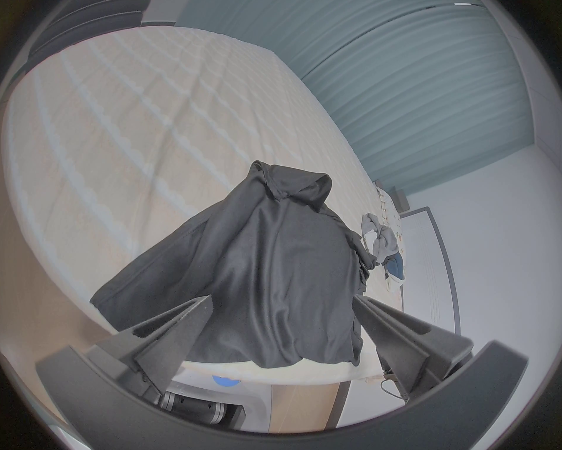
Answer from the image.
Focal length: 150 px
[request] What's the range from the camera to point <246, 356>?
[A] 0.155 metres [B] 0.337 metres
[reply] A
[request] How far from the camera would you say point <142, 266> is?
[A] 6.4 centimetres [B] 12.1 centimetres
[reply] B
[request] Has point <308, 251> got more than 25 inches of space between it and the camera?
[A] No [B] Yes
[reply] A
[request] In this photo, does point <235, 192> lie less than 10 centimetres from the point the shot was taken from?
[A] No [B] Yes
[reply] A
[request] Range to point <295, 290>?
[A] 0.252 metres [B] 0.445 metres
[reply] A
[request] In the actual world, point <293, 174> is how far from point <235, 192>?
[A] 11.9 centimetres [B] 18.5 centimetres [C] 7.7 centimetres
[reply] A
